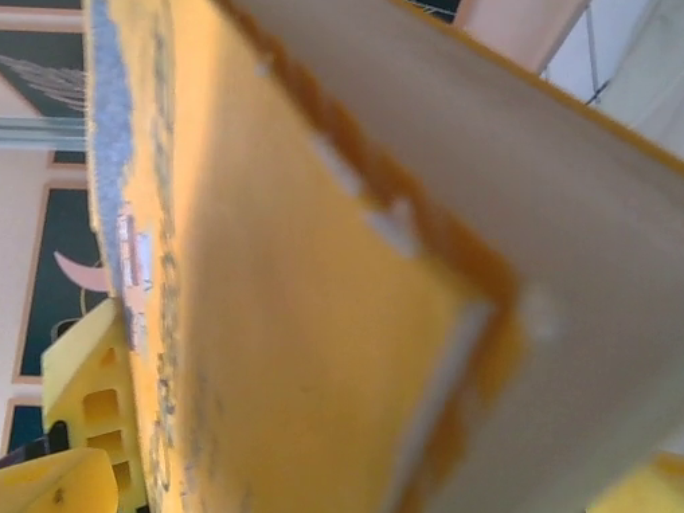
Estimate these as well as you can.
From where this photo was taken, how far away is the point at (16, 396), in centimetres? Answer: 77.5 centimetres
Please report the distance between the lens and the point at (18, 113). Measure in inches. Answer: 33.0 inches
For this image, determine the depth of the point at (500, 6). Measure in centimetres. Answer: 58.8 centimetres
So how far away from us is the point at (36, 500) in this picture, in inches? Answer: 2.8 inches
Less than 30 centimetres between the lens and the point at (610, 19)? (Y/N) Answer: N
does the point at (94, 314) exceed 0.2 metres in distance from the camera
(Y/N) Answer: N
